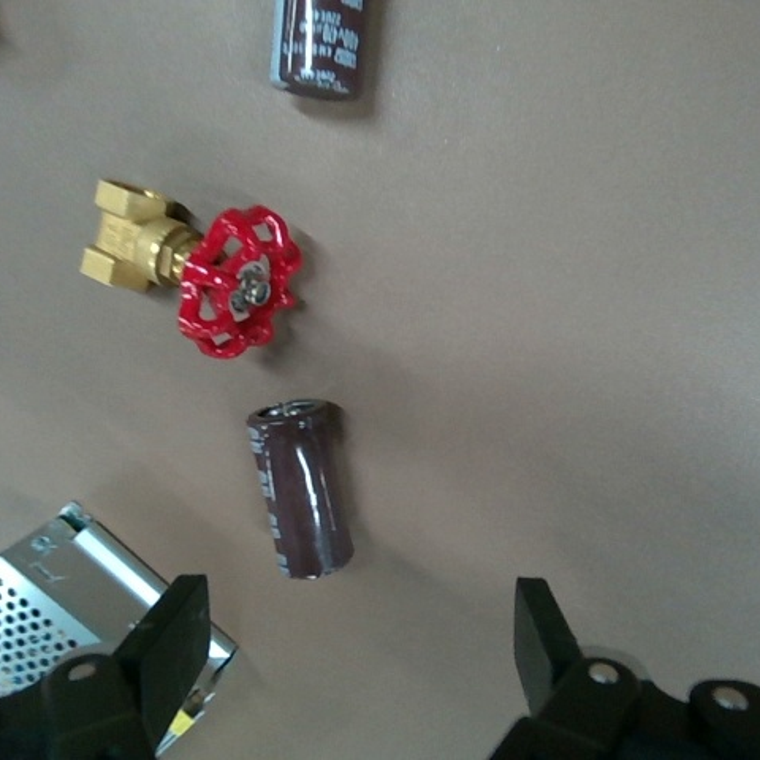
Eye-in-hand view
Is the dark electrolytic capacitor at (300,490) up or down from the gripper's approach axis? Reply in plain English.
In the tool frame, pointing straight at the dark electrolytic capacitor at (300,490) requires the gripper to move up.

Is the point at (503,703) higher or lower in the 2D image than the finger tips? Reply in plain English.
In the 2D image, the point at (503,703) appears lower than the finger tips.

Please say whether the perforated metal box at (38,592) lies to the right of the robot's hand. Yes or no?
No.

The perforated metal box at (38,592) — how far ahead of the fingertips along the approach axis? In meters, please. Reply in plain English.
Projected onto the approach axis, the distance from the fingertips to the perforated metal box at (38,592) comes to 0.064 m.

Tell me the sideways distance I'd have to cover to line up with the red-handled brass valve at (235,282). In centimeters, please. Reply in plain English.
The lateral move that lines the hand up with the red-handled brass valve at (235,282) is 4.0 cm to the left.

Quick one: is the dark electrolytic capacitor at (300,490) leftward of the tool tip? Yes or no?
Yes.

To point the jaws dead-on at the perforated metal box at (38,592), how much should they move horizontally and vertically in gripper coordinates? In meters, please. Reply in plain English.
To center the perforated metal box at (38,592) on the tool axis, the gripper moves 0.126 m to the left and 0.022 m down.

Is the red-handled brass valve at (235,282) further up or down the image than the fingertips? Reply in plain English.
The red-handled brass valve at (235,282) is further up in the image.

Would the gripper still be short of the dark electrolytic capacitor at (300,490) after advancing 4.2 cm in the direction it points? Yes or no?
Yes.

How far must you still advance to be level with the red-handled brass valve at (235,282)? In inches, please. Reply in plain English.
The approach depth from the fingertips to the red-handled brass valve at (235,282) is about 1.2 in.

